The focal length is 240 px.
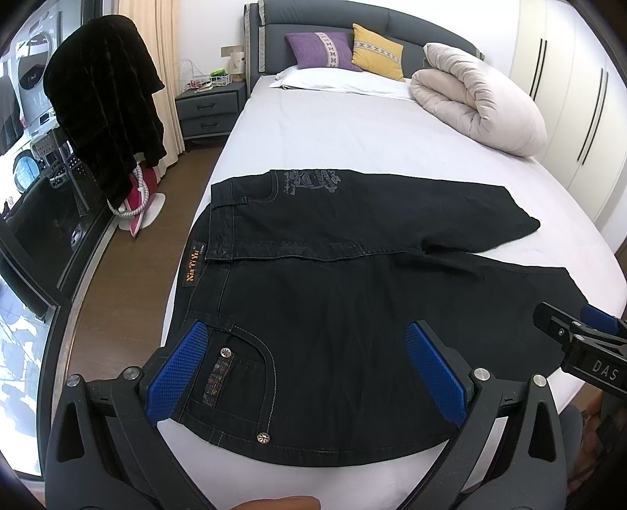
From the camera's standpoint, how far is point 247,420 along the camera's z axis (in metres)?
0.180

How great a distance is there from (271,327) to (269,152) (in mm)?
463

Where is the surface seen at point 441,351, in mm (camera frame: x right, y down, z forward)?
(53, 38, 79)

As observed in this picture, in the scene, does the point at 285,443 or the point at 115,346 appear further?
the point at 115,346

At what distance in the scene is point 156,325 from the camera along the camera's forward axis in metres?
0.903

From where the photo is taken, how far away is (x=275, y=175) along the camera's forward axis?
0.441 meters

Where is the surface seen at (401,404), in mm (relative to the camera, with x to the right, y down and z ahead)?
(91, 144, 190)

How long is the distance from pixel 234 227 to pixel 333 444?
29.7 centimetres

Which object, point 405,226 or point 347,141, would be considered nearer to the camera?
point 405,226

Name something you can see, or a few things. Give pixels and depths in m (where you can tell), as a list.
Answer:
- stand (106, 102)
- nightstand (207, 108): 1.452 m
- rolled beige duvet (478, 98)
- white bed (352, 133): 0.672 m

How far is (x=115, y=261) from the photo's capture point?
3.565 ft

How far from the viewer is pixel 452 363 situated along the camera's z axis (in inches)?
2.82

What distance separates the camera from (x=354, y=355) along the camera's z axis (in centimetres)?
22.9

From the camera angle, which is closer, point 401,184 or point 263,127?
point 401,184

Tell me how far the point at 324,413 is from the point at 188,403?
0.132 meters

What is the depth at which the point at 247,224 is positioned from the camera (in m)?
0.340

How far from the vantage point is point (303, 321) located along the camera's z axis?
0.816 ft

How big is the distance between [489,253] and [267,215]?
1.323ft
